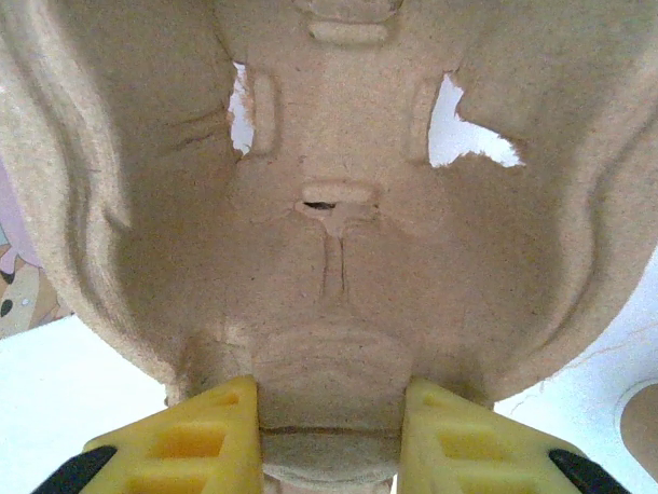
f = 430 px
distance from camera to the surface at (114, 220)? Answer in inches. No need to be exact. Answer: about 3in
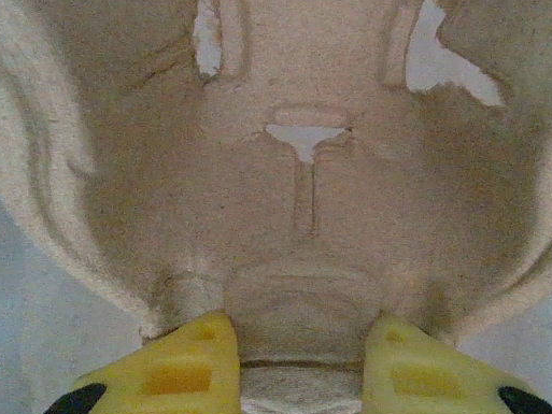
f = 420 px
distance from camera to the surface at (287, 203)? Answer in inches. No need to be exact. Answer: about 4in
